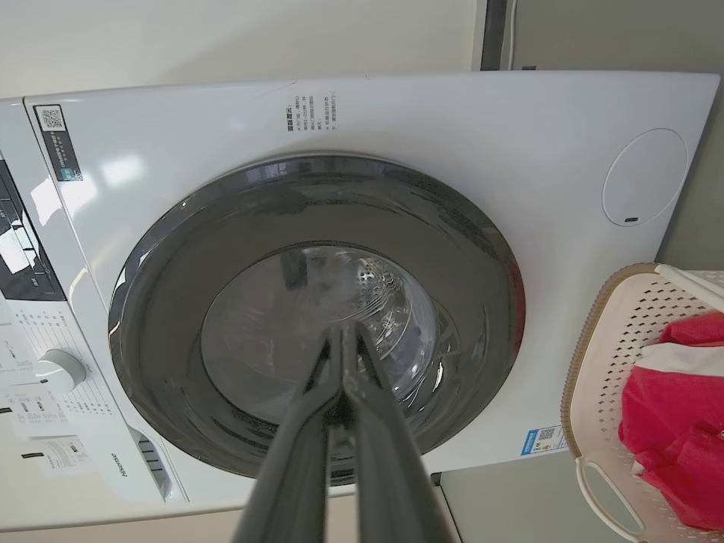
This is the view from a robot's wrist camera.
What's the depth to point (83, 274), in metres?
0.373 m
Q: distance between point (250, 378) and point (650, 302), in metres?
0.484 m
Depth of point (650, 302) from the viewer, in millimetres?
430 mm
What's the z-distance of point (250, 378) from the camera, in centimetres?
47.5 cm
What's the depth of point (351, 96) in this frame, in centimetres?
32.7 cm
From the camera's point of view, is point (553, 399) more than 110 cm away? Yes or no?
no
